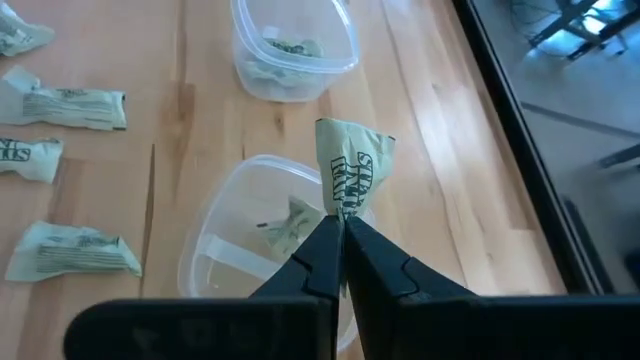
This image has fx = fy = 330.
Prompt: what depth is the packet at x=352, y=160 at
Report lengths in cm. No need to be exact.
Response: approx. 12 centimeters

Prompt: What's the distance to the spot at x=327, y=251 from the camera position in cm? No need to be exact.
Response: approx. 8 centimeters

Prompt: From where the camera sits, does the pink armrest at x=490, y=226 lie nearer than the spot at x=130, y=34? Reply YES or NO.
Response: not in view

Prompt: distance from camera to the spot at x=158, y=130 in cm? No need to be exact.
Response: approx. 20 centimeters

